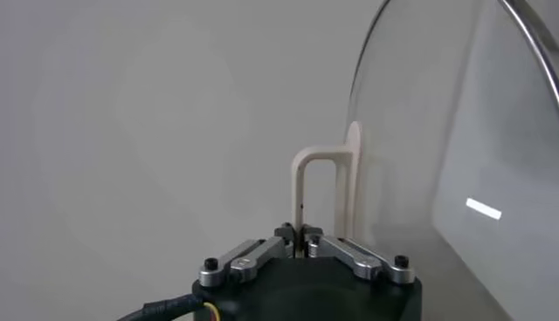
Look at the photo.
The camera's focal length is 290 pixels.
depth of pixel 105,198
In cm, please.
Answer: ~66.4cm
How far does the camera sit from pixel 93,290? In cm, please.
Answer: ~74.3cm
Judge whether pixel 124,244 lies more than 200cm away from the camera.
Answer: no
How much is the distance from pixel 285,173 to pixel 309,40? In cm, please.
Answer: ~26.8cm
